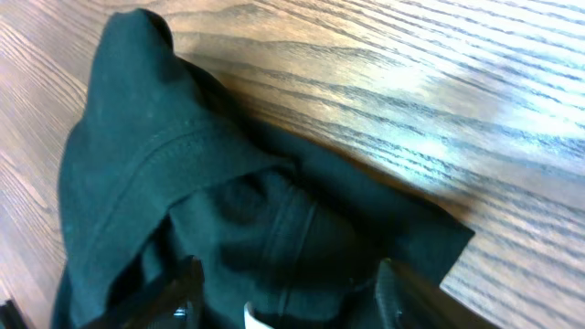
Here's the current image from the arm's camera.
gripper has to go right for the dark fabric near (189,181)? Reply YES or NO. NO
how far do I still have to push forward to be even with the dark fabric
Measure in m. About 0.021 m
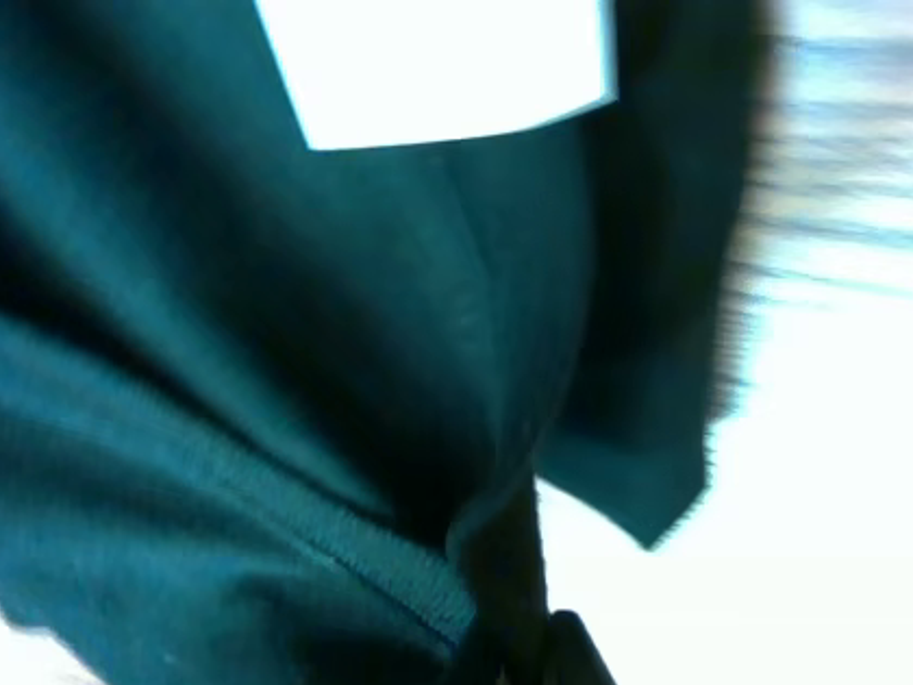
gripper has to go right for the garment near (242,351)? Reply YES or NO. NO
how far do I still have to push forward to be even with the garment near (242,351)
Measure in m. About 0.090 m
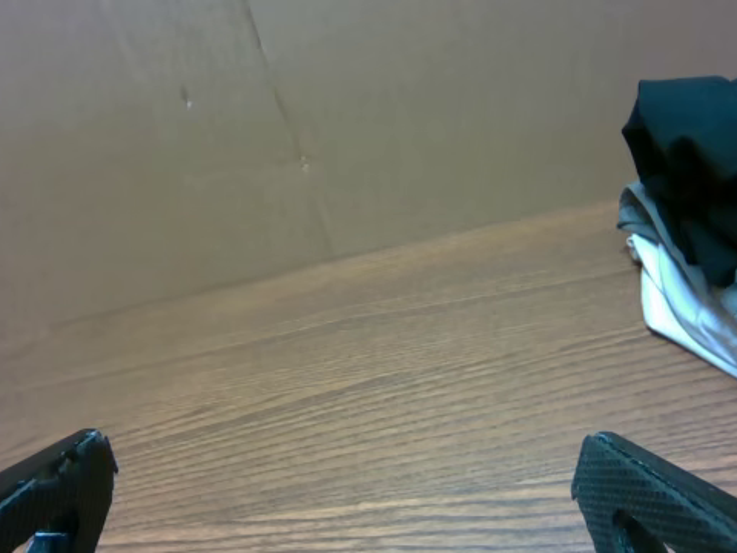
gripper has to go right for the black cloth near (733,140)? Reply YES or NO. YES
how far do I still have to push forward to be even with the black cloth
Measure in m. About 0.183 m
